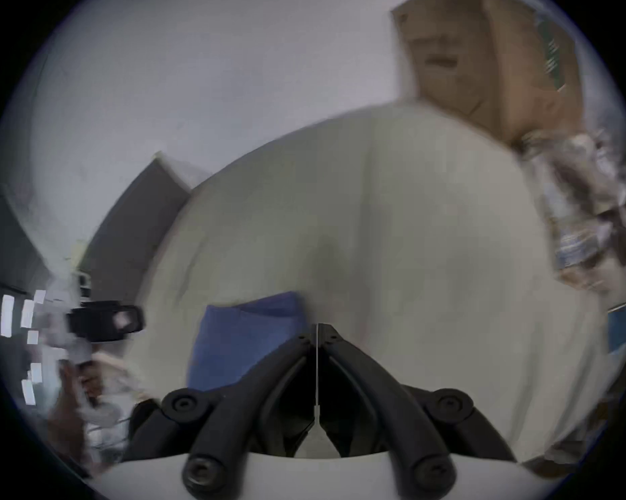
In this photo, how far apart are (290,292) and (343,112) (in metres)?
0.89

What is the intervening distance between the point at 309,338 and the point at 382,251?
22.0cm

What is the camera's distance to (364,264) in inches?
10.91

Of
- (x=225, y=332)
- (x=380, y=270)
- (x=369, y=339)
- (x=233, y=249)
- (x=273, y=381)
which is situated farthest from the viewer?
(x=233, y=249)

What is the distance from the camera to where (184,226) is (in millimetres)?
752

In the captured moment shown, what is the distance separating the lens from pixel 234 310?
329 mm

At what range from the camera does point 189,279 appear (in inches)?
18.50

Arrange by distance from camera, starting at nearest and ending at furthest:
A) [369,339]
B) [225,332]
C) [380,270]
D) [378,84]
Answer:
[369,339]
[380,270]
[225,332]
[378,84]

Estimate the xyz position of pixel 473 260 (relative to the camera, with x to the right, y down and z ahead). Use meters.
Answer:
(0.221, 0.015, 0.202)

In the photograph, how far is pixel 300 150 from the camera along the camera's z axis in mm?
654

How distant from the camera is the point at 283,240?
382 millimetres

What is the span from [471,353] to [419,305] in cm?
9.2

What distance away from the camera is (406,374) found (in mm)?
169

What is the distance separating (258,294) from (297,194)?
0.26 m

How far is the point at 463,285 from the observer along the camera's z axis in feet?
0.63

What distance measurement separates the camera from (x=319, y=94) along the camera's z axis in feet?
2.30

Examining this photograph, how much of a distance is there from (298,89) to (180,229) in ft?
2.83

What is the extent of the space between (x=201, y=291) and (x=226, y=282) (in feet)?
0.30

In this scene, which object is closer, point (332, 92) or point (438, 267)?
point (438, 267)

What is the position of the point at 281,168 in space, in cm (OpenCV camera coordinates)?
(-10.8, -28.2, 61.4)

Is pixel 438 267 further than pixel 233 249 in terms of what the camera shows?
No

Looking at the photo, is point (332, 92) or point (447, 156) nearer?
point (447, 156)

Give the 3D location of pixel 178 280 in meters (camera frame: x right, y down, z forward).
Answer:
(-0.419, 0.095, 0.500)
